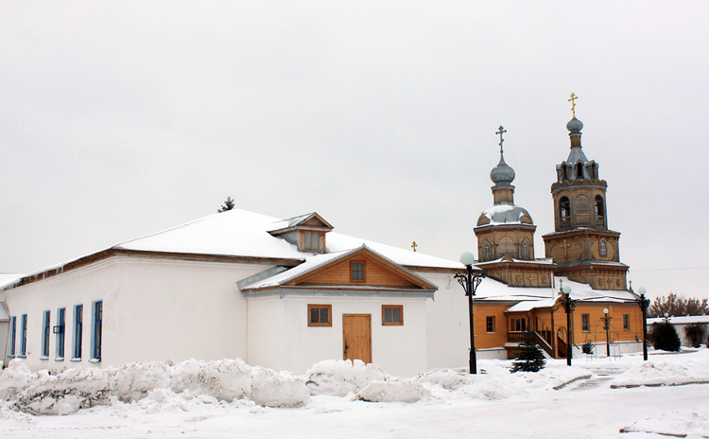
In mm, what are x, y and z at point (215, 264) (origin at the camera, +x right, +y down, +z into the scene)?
(-4614, 1486, 22750)

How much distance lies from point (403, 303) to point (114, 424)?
1338cm

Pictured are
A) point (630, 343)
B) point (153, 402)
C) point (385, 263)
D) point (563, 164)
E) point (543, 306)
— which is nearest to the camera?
point (153, 402)

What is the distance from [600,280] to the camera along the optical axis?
56156 mm

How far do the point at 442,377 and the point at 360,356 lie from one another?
557cm

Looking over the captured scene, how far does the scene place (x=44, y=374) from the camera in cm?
1429

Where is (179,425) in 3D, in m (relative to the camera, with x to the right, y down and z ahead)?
(-3.01, 3.53, 11.79)

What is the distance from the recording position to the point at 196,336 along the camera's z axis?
72.5 ft

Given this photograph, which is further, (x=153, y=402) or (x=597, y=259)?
(x=597, y=259)

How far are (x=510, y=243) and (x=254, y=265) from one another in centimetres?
3211

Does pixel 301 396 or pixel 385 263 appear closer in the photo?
pixel 301 396

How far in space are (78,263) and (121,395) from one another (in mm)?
10238

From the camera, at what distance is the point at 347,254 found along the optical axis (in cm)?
2262

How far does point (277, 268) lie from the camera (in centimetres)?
2392

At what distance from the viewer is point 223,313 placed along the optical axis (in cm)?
2275

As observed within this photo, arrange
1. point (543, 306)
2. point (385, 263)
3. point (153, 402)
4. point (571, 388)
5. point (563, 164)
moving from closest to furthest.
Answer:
point (153, 402), point (571, 388), point (385, 263), point (543, 306), point (563, 164)

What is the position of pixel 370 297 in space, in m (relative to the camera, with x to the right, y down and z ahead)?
(0.52, 2.60, 22.94)

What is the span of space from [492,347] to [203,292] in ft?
80.0

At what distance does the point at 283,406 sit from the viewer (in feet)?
46.9

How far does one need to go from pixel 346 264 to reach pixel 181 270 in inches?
210

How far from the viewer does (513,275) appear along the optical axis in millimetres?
50781

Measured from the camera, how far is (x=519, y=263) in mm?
50688

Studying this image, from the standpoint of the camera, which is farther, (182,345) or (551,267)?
(551,267)
